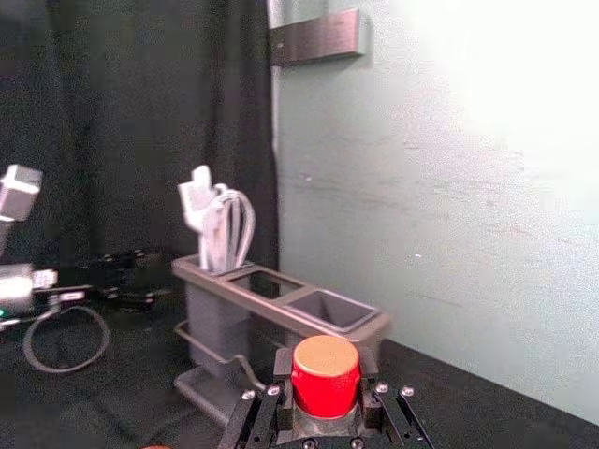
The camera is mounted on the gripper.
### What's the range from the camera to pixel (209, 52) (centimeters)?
about 88.7 centimeters

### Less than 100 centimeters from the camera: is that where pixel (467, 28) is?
yep

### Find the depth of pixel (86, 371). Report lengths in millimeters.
about 460 millimeters

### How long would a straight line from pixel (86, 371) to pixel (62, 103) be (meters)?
about 0.557 meters

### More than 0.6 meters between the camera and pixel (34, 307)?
nope

